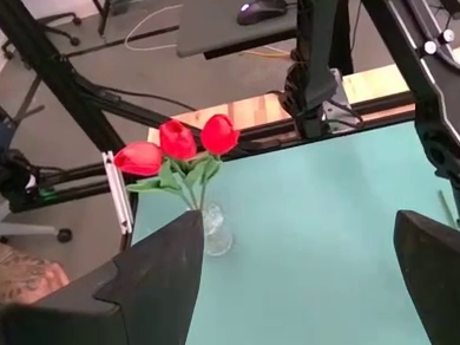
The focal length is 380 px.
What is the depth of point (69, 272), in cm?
170.2
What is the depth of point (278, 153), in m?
0.74
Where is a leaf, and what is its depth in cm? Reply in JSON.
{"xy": [168, 183], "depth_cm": 43.4}
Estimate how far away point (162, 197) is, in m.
0.73
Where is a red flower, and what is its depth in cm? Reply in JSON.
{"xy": [221, 136], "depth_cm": 36.4}
